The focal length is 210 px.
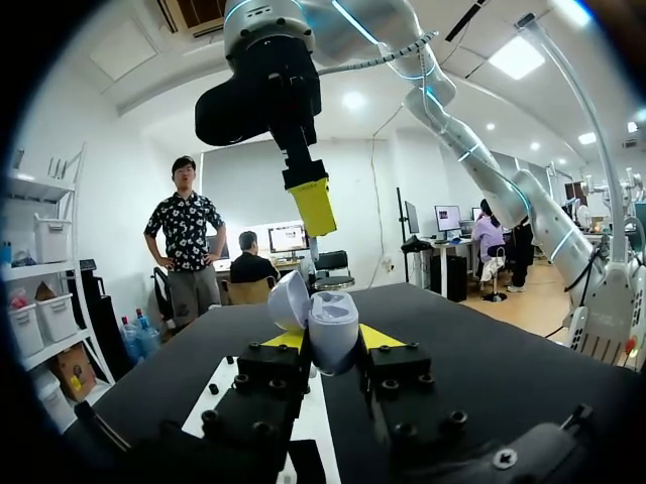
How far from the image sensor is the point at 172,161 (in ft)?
7.326

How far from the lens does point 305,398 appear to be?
195mm

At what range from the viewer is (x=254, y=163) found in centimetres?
276.2

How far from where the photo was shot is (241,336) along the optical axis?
1.284 feet

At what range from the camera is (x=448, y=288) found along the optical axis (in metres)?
2.154

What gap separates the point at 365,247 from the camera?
2974 millimetres

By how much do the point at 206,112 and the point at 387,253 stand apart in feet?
9.943

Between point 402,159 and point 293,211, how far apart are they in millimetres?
1714

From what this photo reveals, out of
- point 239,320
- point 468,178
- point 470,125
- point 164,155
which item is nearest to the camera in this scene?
point 239,320

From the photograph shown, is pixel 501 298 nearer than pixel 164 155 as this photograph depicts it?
Yes

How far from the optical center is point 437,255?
235.7 centimetres

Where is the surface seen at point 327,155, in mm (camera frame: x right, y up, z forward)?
(-78, 1310, 2890)

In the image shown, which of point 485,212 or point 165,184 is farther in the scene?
point 165,184

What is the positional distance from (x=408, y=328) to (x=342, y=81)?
2.194 metres

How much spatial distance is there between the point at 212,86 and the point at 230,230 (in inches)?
75.87

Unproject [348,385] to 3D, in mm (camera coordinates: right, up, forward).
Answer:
(20, -174, 223)

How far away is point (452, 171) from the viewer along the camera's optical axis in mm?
2862

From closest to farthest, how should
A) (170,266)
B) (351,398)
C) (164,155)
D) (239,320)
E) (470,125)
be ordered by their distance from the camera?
1. (351,398)
2. (239,320)
3. (170,266)
4. (164,155)
5. (470,125)

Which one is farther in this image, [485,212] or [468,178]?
[468,178]

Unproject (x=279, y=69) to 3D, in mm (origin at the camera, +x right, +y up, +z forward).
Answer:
(-39, 128, 110)

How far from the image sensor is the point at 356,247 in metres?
2.960

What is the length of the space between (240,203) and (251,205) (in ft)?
0.565

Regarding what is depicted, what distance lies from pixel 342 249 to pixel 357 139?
1692mm
